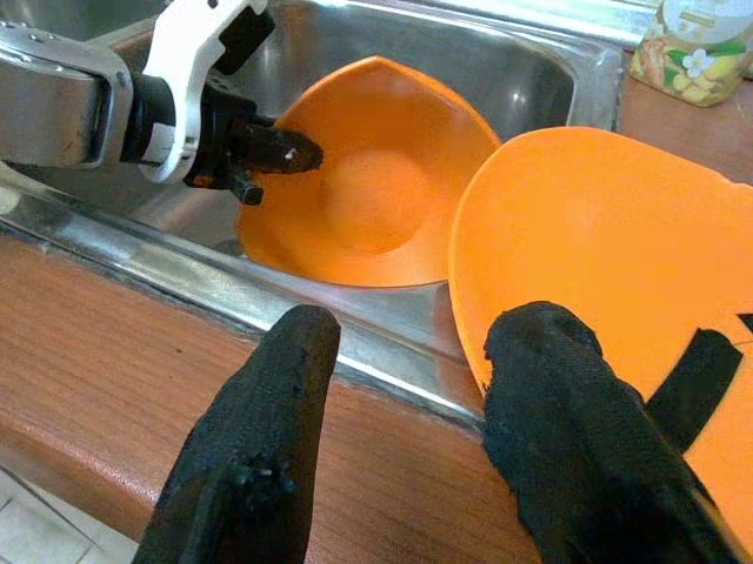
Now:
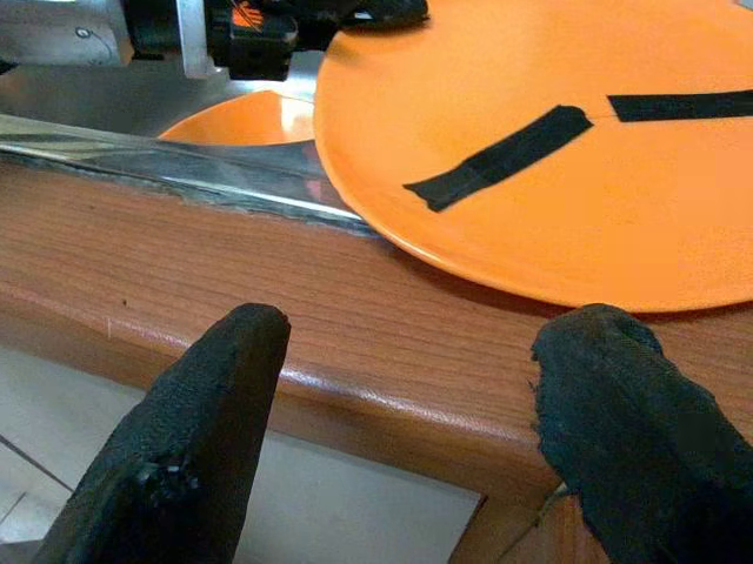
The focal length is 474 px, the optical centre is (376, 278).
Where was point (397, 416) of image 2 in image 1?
out of view
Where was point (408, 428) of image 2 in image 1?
out of view
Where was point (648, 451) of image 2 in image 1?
on the gripper
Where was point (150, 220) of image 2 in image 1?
hidden
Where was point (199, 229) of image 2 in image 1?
hidden
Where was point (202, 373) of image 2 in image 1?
on the gripper
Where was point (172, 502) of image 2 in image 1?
on the gripper
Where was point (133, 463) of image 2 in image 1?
on the gripper
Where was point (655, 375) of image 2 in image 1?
on the gripper
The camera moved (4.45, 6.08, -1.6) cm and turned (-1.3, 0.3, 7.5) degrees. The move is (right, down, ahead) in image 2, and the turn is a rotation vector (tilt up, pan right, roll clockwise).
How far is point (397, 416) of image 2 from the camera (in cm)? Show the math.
In image 1: out of view, so can't triangulate
Depth by eye: about 12.1 cm
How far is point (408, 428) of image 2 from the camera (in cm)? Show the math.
In image 1: out of view, so can't triangulate
Depth by eye: about 12.0 cm
